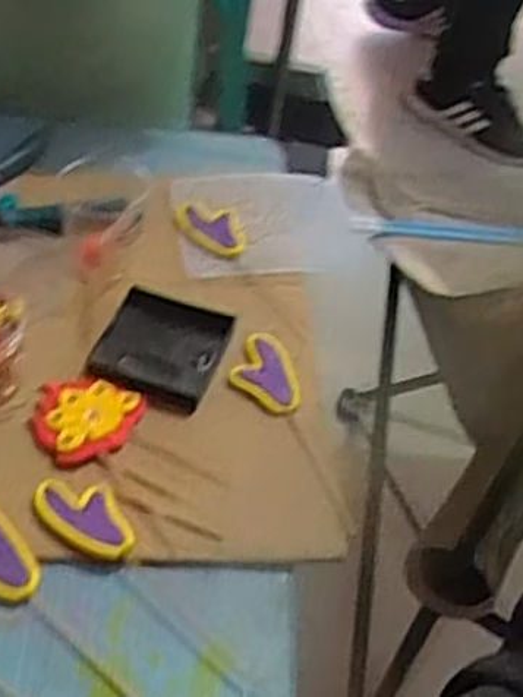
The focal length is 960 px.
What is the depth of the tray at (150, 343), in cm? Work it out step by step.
Endpoints: (107, 325), (216, 371)
Real span ~ 9.0 cm
Apparent span = sqrt((216 - 107)**2 + (371 - 325)**2) = 118 px
Depth = focal length * real span / apparent span = 960 * 9.0 / 118 = 73.2 cm
